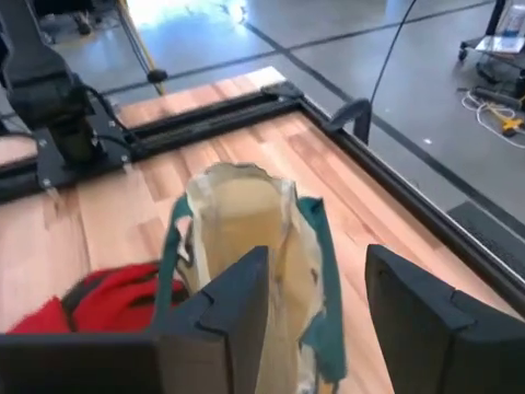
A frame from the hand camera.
How far is the red gloves at 104,298 displaced sideways from the gripper fingers in meters? About 0.181 metres left, I think.
What's the depth to the red gloves at 104,298 in meters? Looks like 0.330 metres.
